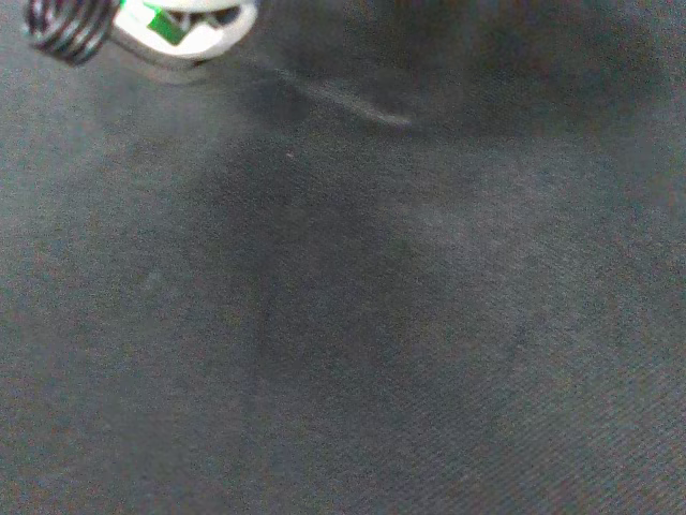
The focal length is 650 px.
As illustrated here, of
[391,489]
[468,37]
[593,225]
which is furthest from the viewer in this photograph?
[468,37]

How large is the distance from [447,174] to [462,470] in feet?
0.188

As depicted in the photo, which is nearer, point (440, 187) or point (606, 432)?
point (606, 432)

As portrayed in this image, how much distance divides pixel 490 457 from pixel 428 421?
1.1 centimetres

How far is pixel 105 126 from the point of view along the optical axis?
0.468 feet

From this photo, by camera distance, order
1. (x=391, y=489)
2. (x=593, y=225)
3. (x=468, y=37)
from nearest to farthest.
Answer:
(x=391, y=489) < (x=593, y=225) < (x=468, y=37)

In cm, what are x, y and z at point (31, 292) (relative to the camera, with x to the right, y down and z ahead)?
(-5.8, 0.6, 12.3)

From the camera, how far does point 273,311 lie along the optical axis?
118 millimetres

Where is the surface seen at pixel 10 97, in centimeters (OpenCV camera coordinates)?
(-7.6, -3.7, 14.9)

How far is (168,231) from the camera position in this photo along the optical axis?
128 millimetres

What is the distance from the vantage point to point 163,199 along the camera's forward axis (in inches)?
5.19

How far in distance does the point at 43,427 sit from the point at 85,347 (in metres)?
0.015

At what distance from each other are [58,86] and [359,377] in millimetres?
98

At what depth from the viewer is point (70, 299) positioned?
12.2 centimetres

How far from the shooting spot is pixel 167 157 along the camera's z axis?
137 mm

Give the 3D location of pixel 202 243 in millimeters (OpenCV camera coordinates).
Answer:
(-28, -3, 126)

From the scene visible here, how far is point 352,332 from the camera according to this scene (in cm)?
11.4

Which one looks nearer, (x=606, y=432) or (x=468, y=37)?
(x=606, y=432)

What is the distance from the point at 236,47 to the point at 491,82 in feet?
0.192

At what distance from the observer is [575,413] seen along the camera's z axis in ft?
0.344

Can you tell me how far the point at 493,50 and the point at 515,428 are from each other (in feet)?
0.278

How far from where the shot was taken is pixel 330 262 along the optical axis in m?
0.122
